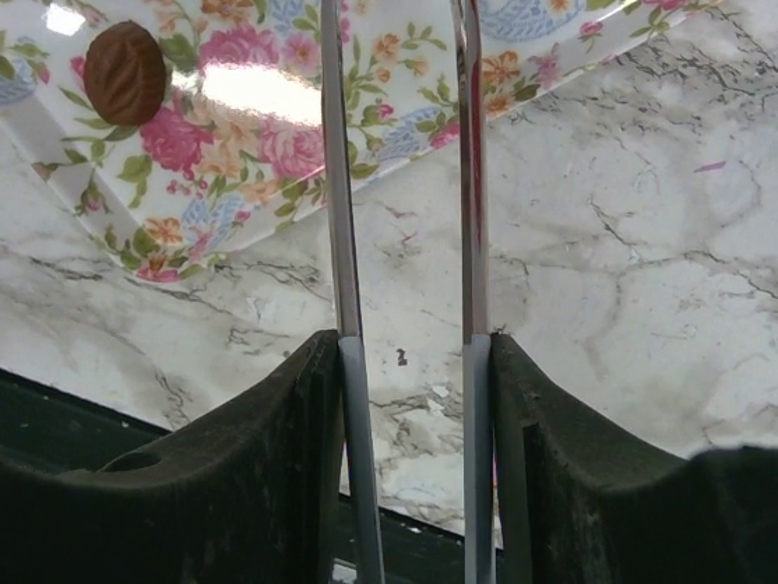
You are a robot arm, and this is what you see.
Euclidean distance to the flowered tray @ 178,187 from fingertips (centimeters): 14.7
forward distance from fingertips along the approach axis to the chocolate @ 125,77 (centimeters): 10.4
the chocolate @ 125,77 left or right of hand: left
